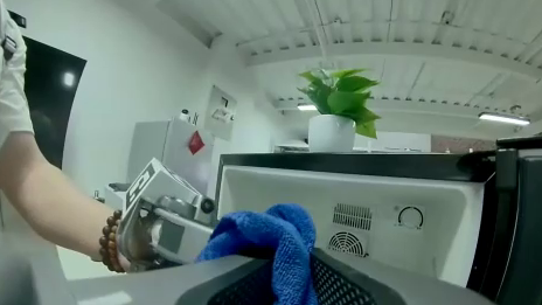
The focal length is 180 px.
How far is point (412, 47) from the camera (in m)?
1.706
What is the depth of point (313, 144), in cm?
32.5
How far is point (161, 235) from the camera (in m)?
0.115
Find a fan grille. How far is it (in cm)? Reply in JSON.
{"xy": [351, 242], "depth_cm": 35.0}
